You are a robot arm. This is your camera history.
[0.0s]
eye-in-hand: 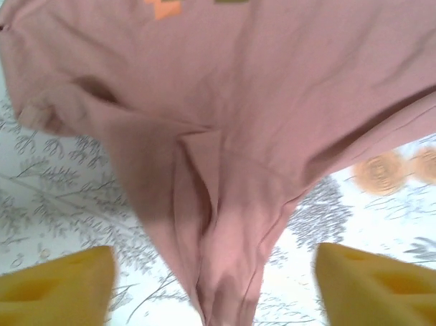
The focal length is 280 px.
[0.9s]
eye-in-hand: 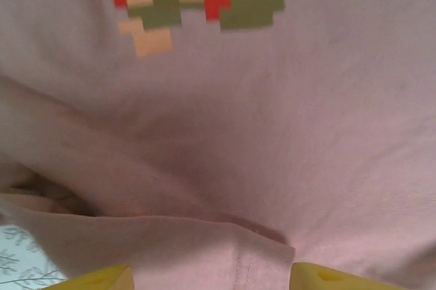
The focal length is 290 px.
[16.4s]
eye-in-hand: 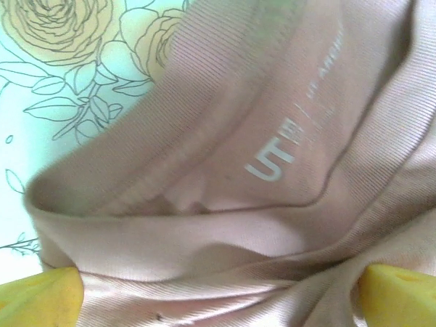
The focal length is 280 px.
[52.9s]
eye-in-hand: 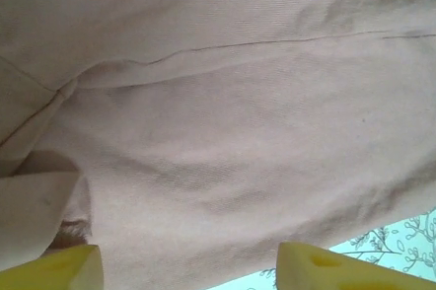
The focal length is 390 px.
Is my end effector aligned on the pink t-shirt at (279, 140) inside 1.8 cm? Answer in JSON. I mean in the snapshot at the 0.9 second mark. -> {"answer": false}
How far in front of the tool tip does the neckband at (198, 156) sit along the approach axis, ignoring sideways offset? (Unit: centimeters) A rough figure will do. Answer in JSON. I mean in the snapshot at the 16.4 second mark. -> {"answer_cm": 2}
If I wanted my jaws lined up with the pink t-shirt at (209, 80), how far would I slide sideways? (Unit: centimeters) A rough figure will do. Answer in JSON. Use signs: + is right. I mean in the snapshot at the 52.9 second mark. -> {"right_cm": 1}
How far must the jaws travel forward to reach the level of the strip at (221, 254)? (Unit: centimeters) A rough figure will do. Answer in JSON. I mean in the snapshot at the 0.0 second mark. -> {"answer_cm": 8}
